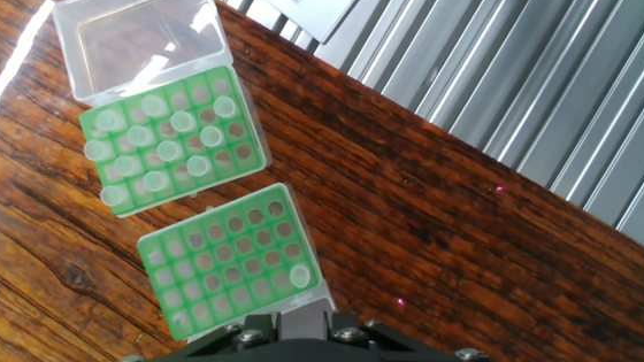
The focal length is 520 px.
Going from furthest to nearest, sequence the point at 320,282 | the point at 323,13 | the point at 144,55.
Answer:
the point at 323,13, the point at 144,55, the point at 320,282

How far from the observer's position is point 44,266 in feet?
1.744

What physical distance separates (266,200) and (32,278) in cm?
30.2

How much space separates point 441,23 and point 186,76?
273 mm

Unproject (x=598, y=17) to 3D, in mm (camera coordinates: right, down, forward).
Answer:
(277, -164, 529)

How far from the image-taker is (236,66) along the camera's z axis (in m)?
0.526

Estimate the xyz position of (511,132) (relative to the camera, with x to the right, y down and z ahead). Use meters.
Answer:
(0.192, -0.049, 0.533)

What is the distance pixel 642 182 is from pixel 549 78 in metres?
0.141

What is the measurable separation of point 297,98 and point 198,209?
153 mm

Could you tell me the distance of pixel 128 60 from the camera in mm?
480

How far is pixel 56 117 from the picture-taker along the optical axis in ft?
1.722

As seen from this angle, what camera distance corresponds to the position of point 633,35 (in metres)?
0.529

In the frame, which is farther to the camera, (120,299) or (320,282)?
(120,299)

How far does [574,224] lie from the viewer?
21.06 inches

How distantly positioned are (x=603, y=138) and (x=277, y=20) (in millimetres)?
350

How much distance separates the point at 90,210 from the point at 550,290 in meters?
0.476

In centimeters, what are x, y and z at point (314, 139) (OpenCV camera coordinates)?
(-0.8, -4.2, 52.9)

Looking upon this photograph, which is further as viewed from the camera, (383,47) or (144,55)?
(383,47)

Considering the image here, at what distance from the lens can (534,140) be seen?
53.3 cm

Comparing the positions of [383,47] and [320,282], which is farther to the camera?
[383,47]

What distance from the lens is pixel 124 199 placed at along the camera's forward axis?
38.5 cm

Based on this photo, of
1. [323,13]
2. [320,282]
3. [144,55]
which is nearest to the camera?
[320,282]

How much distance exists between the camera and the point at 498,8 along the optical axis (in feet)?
1.732
